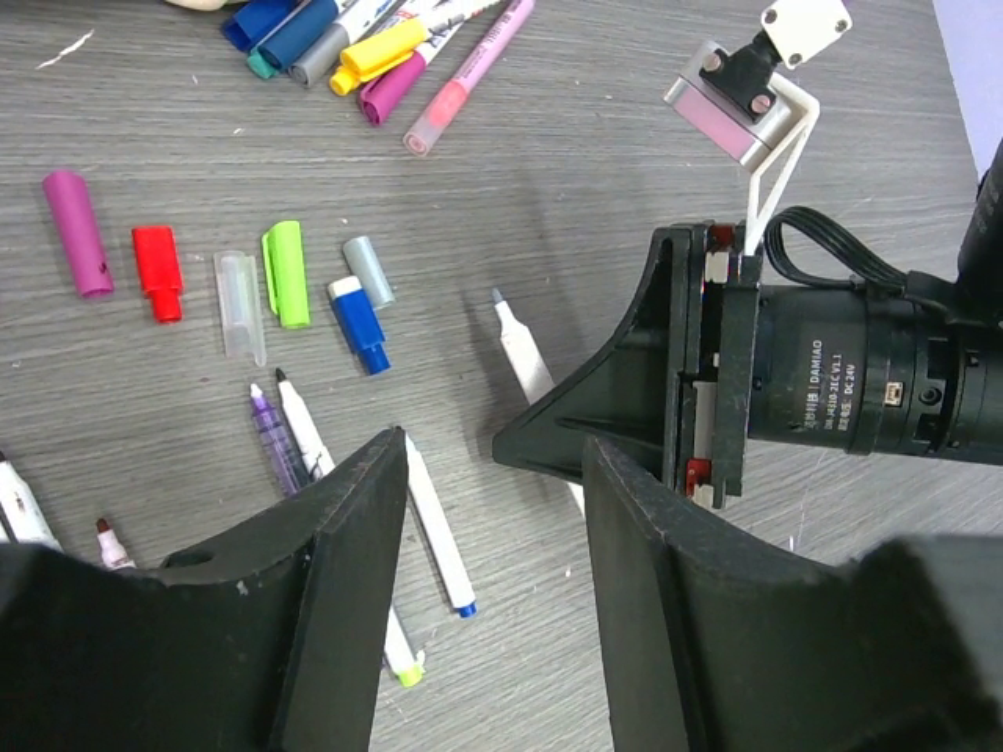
Quick question, how long is the red cap at x=154, y=242, in mm? Answer: 34mm
How far from the camera would you say the blue cap at x=350, y=301 is, in mm? Answer: 247mm
